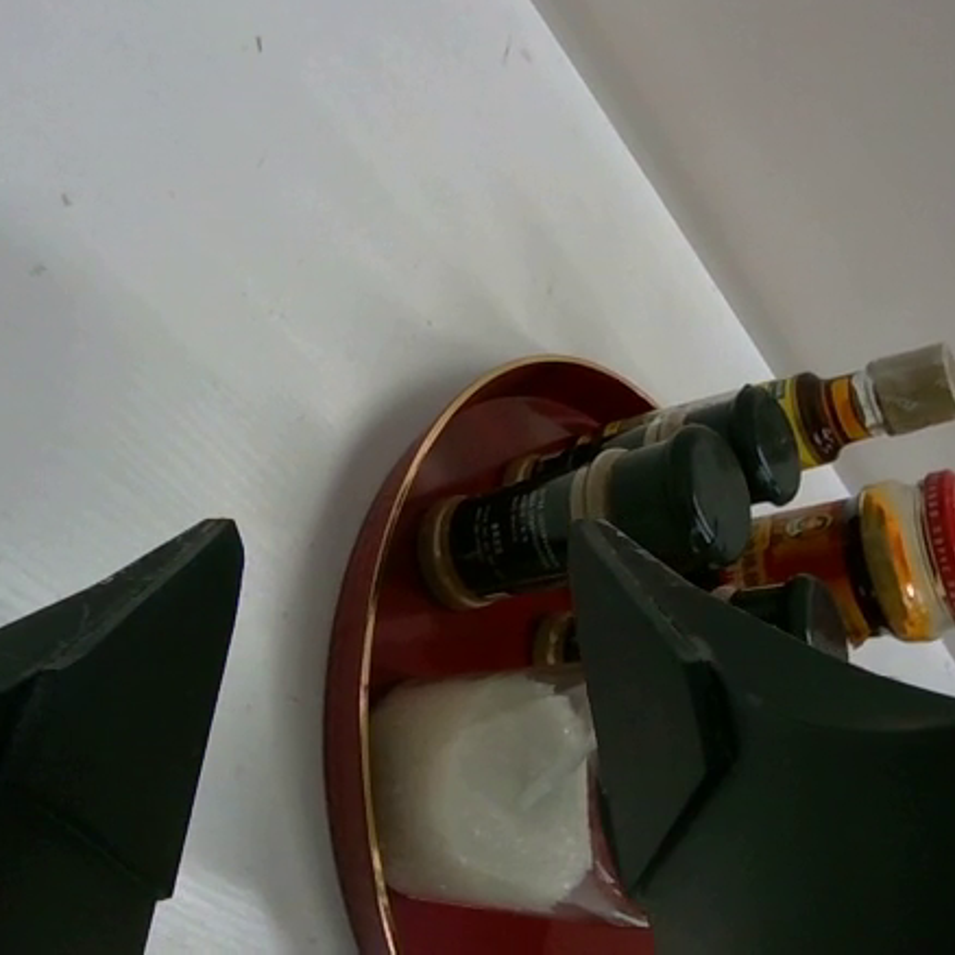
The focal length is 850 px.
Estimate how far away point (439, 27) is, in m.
0.404
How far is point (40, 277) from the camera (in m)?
0.223
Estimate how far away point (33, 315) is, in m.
0.219
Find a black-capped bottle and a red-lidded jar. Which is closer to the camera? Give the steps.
Black-capped bottle: pixel (674, 496), depth ~ 23.0 cm
Red-lidded jar: pixel (903, 552), depth ~ 31.9 cm
Comparison: 23.0 < 31.9
Closer to the camera: black-capped bottle
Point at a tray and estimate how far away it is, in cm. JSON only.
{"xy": [393, 637], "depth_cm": 27.9}
